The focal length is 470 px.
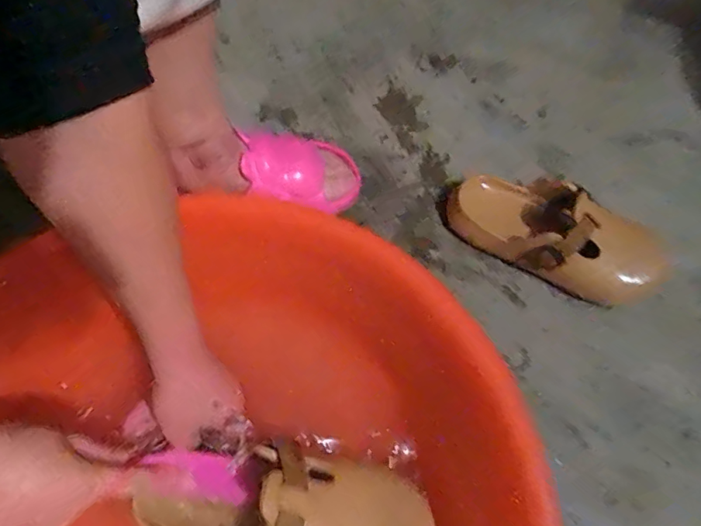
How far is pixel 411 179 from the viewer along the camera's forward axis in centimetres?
60.6

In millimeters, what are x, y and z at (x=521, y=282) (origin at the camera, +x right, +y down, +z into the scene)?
(196, 22, 537)

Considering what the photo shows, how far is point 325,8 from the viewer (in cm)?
73.6

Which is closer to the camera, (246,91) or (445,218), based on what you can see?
(445,218)

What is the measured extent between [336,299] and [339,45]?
0.466 m

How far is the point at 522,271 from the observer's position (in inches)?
21.12

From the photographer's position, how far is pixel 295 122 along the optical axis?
643 mm

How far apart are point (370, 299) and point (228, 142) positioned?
238mm

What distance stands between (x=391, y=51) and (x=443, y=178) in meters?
0.262

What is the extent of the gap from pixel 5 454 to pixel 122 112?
23.6 centimetres

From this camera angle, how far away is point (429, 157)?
0.618m

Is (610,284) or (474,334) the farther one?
(610,284)

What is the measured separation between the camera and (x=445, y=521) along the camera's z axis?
1.198 ft

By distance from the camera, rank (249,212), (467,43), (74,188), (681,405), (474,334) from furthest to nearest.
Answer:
(467,43)
(681,405)
(249,212)
(474,334)
(74,188)

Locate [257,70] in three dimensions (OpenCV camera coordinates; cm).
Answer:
(-13.1, -27.2, 66.3)

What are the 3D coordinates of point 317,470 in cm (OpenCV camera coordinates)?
(-2.7, 17.3, 39.1)

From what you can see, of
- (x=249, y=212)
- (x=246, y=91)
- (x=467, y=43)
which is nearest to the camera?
(x=249, y=212)

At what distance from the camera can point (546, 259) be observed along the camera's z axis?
515mm

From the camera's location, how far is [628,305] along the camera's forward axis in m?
0.521

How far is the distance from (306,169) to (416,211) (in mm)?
146

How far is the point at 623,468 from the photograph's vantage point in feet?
1.532

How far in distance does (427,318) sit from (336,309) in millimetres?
80
